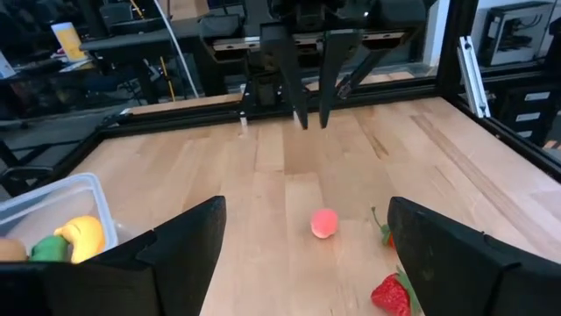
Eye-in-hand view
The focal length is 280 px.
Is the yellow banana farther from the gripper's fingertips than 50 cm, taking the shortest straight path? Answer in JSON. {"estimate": false}
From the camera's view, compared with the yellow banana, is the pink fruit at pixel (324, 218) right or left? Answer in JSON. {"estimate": "right"}
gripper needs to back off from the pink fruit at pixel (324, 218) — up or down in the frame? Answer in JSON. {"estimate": "up"}
